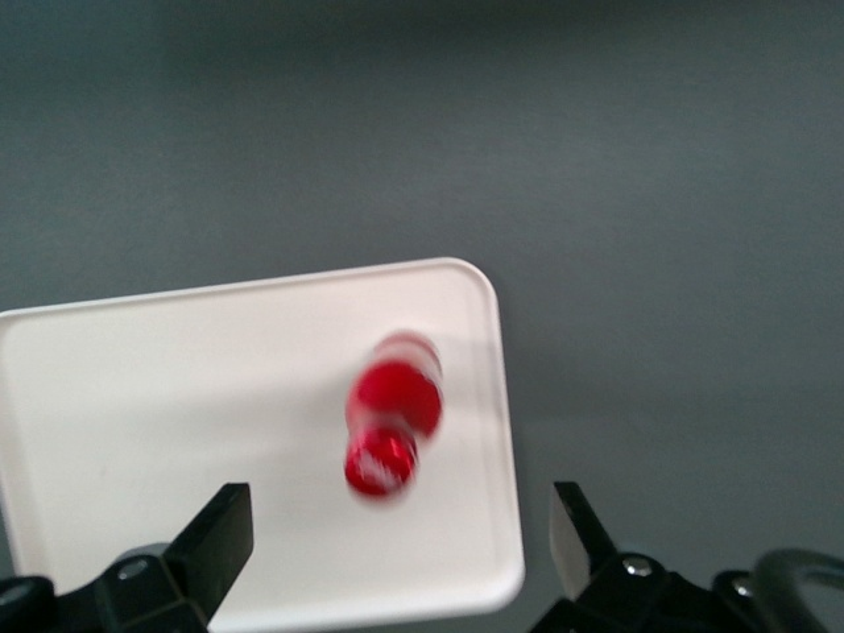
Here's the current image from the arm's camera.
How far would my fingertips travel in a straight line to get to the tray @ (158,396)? ~0.288 metres
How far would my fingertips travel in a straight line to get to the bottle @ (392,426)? ~0.047 metres
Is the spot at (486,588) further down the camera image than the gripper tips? yes
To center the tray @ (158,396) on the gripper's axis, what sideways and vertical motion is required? 0.190 metres to the left; 0.033 metres down
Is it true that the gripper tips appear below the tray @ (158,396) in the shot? yes
